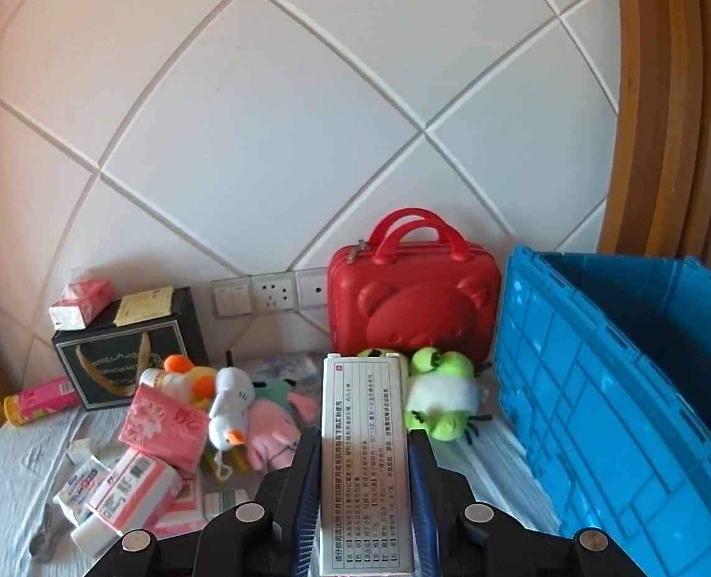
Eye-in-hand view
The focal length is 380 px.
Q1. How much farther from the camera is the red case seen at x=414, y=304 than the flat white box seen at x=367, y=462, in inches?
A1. approximately 19.9 in

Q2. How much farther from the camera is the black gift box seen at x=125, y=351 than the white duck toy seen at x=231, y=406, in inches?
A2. approximately 4.8 in

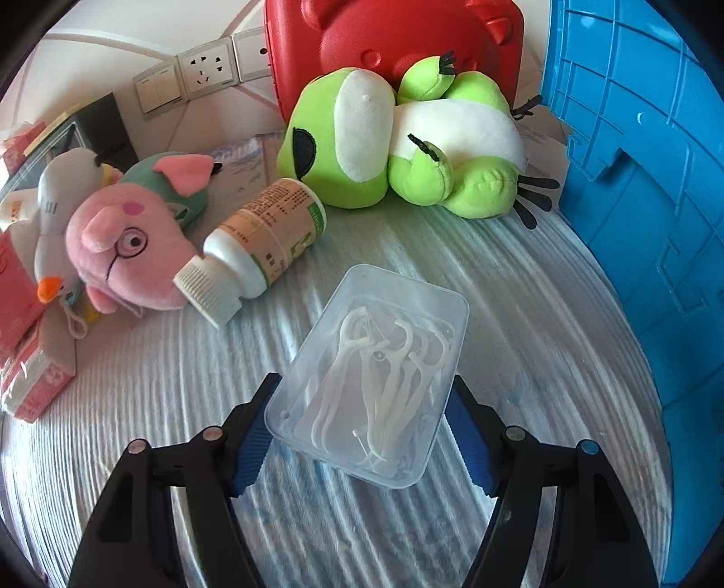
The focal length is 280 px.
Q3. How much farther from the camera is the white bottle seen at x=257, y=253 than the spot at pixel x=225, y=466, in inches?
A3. approximately 3.4 in

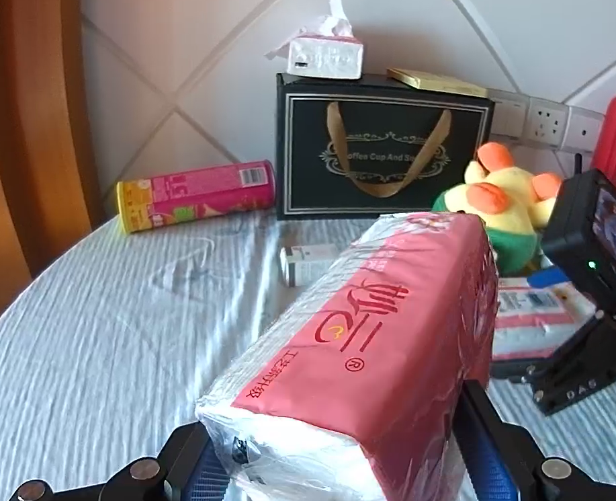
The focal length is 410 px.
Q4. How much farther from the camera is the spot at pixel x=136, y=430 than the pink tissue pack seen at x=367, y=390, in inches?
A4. approximately 7.7 in

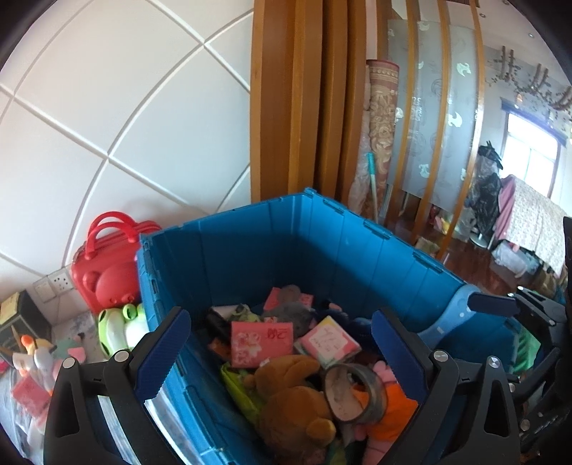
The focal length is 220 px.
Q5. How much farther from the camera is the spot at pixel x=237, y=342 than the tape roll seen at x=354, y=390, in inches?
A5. approximately 4.8 in

